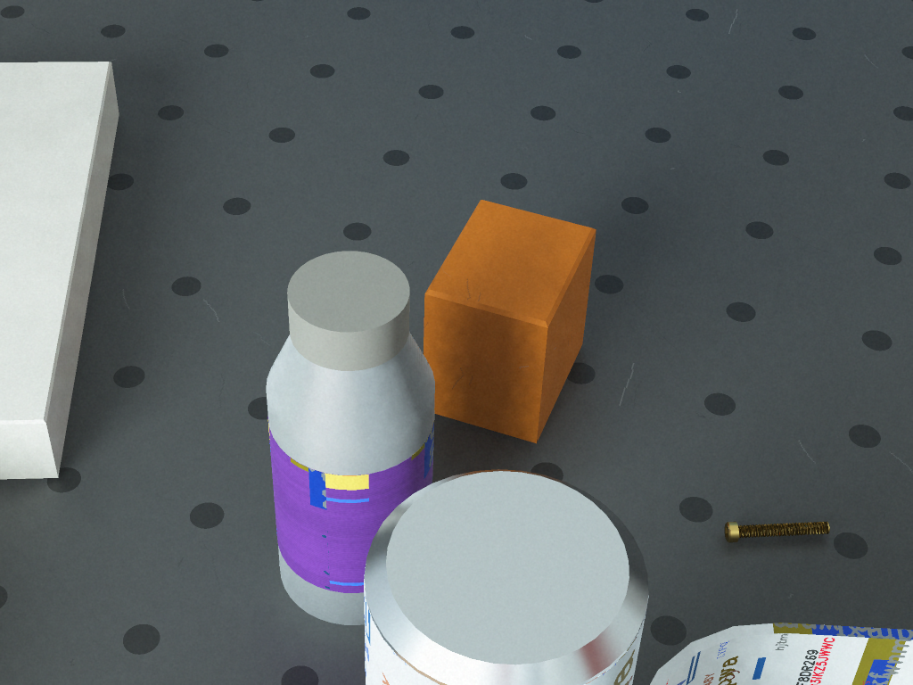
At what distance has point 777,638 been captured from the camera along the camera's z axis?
38.9 cm

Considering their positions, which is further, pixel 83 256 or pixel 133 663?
pixel 83 256

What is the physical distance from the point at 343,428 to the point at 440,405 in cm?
11.1

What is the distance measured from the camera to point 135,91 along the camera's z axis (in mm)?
622

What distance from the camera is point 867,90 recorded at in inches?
25.14

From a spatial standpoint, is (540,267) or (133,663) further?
(540,267)

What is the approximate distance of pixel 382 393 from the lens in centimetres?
38.2

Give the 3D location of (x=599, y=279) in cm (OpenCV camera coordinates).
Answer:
(5.1, -2.2, 54.7)

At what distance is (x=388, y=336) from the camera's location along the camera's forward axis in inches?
14.70

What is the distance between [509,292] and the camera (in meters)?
0.462

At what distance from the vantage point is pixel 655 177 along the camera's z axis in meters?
0.591

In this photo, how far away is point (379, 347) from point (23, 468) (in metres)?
0.151

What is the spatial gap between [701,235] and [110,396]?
22.1 centimetres

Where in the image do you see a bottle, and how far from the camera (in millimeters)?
(345,425), 383 millimeters

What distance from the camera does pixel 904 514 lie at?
18.59 inches

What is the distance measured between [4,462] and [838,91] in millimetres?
369

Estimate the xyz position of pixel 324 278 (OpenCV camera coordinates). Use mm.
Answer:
(-33, -16, 381)

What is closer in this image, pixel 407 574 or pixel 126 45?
pixel 407 574
